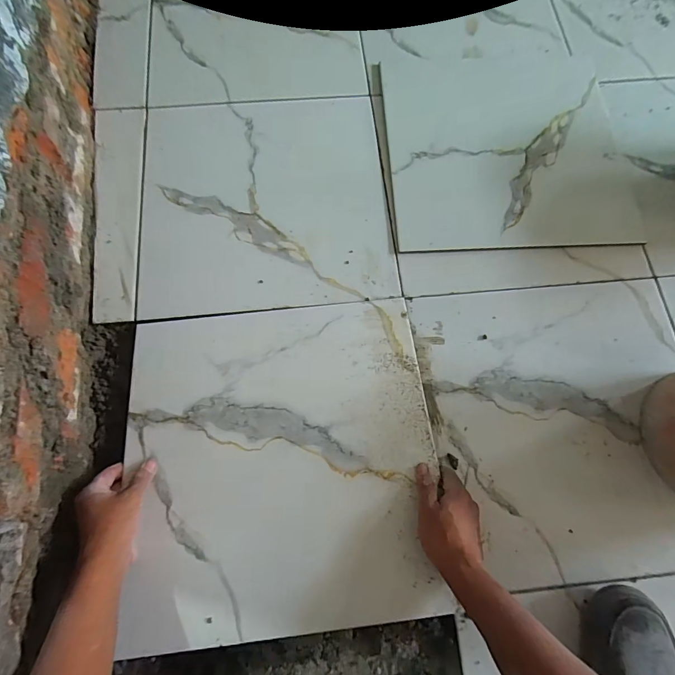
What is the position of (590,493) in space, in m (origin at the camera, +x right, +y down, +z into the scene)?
(0.335, 0.206, 0.498)

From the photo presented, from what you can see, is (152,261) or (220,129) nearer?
(152,261)

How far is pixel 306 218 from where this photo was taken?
611 millimetres

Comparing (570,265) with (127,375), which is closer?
(127,375)

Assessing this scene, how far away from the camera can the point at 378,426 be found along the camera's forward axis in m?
0.494

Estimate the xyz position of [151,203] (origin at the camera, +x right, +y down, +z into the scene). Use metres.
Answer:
(-0.303, -0.219, 0.613)

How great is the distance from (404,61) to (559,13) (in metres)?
0.371

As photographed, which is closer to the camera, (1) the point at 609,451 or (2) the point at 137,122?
(1) the point at 609,451

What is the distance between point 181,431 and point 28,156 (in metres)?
0.397

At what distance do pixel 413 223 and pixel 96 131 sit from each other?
1.864 ft

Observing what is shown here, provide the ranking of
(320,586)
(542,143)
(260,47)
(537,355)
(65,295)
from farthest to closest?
(260,47)
(542,143)
(537,355)
(65,295)
(320,586)

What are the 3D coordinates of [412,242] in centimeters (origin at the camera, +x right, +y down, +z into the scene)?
(12.0, -15.1, 59.9)

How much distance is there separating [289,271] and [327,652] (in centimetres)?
51.3

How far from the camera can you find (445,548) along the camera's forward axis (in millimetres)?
393

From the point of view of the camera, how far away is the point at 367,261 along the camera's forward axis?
1.944 feet

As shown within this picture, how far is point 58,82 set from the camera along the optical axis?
574 millimetres

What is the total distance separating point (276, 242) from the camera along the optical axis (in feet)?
1.956

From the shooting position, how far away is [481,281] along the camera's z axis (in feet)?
1.906

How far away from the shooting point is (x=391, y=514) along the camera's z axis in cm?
45.7

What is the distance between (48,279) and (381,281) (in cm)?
44.6

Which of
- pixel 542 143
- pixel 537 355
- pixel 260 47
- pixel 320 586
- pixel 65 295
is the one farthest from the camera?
pixel 260 47

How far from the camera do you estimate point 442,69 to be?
0.716 m

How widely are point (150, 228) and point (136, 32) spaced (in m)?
0.450
